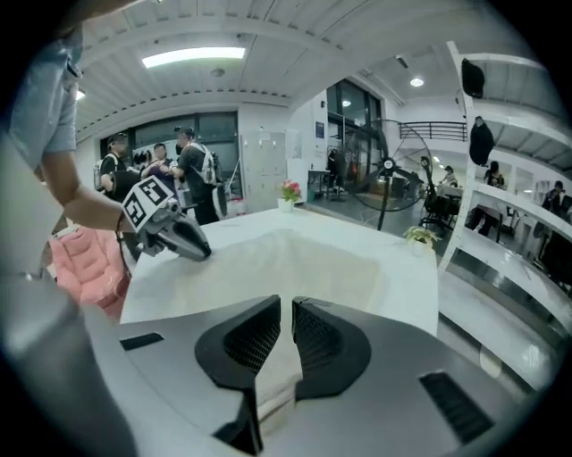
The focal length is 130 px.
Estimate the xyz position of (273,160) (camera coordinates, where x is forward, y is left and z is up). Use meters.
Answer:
(2.610, 0.265, 1.477)

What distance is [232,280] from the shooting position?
0.777 feet

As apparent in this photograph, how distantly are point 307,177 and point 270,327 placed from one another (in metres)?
3.283

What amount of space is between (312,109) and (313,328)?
4371 mm

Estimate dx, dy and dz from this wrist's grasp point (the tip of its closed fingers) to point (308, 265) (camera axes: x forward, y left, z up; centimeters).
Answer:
(17.3, -5.4, -2.0)

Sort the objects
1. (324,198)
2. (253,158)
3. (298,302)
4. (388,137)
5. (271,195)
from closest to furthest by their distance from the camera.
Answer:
1. (298,302)
2. (388,137)
3. (253,158)
4. (271,195)
5. (324,198)

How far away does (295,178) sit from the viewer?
2937 mm

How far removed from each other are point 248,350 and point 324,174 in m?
3.887

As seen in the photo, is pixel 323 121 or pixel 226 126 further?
pixel 323 121

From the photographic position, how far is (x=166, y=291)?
193 millimetres

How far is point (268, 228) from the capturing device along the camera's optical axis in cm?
47.0

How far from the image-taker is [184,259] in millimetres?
292

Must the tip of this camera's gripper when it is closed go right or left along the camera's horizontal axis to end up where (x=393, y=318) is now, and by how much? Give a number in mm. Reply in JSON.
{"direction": "right", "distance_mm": 165}

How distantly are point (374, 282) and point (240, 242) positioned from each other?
13.60 inches

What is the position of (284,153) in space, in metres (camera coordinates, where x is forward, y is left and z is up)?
(2.652, 0.043, 1.650)

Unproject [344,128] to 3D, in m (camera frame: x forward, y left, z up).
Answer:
(3.667, -1.933, 3.453)

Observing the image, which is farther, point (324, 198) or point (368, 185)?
point (324, 198)

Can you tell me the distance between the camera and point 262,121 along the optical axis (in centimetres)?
255.8

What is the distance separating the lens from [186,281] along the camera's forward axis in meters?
0.224

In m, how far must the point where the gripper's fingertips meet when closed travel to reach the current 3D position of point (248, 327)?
0.042

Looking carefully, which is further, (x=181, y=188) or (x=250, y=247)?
(x=181, y=188)

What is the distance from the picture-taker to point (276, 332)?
9.3 centimetres

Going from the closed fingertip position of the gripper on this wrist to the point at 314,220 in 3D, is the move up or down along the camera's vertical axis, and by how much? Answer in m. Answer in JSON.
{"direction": "up", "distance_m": 0.099}

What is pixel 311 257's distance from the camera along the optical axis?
308 millimetres

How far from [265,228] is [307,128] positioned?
3744 mm

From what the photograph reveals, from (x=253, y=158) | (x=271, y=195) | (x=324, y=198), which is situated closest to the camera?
(x=253, y=158)

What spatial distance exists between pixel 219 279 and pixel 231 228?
26.7cm
